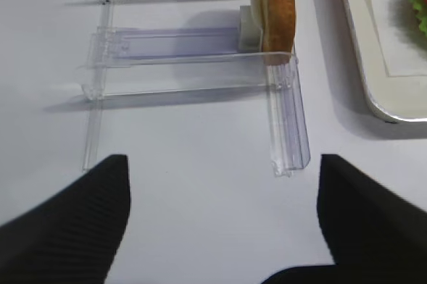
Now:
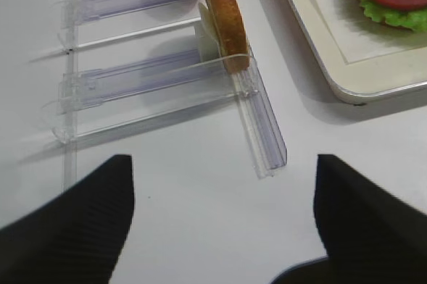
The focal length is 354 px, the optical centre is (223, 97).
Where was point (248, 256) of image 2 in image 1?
[251, 249]
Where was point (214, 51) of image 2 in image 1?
[255, 37]
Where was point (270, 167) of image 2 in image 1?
[289, 167]
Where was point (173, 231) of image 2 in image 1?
[185, 210]
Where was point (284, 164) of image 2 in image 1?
[303, 167]
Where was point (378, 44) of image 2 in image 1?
[425, 62]
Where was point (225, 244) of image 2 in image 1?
[232, 233]
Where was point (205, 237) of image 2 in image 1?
[214, 223]
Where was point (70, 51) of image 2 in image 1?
[107, 2]
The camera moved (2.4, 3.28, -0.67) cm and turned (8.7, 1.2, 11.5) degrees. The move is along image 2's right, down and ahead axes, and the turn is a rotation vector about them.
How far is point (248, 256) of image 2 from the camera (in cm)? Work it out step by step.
In image 1: (251, 249)
Lens distortion: small
With the camera's turn undone = (251, 249) rotated by (-8.7, -1.2, -11.5) degrees = (283, 308)
Shift in y = 308 - 256 = 52 px
Pixels from centre = 308 - 97 = 211 px
Depth = (focal length × move down - pixels from centre × move ahead) / shift = (354 × 3.28 - 211 × (-0.67)) / 52 = (1161.12 - (-141.37)) / 52 = 1302.49 / 52 = 25.0 cm
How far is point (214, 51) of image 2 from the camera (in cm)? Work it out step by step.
In image 1: (255, 37)
Lens distortion: small
With the camera's turn undone = (255, 37) rotated by (-8.7, -1.2, -11.5) degrees = (240, 87)
Shift in y = 87 - 51 = 36 px
Pixels from centre = 87 - 97 = -10 px
Depth = (focal length × move down - pixels from centre × move ahead) / shift = (354 × 3.28 - (-10) × (-0.67)) / 36 = (1161.12 - 6.7) / 36 = 1154.42 / 36 = 32.1 cm
